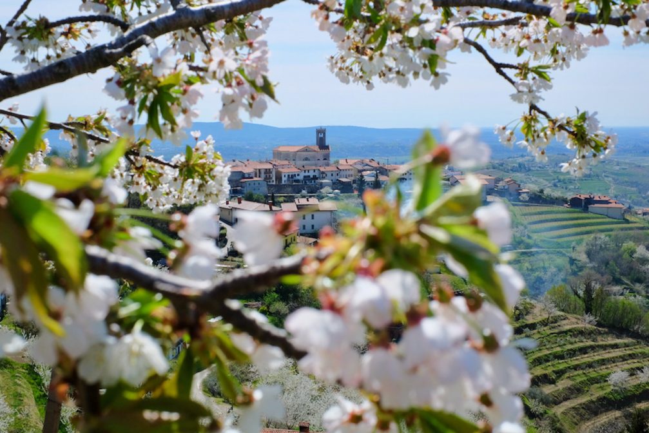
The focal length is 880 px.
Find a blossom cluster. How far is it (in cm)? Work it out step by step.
Position in the image: (568, 134)
Endpoints: (494, 131), (615, 145)
Size in the image = sqrt((615 - 494)^2 + (145 - 131)^2) = 122 px
True size ≈ 22.0 cm
Distance from the camera = focal length * true size / size in the image = 880 * 22.0 / 122 = 158.7 cm
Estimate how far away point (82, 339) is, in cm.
136.6
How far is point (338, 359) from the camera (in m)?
1.362
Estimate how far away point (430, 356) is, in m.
1.359
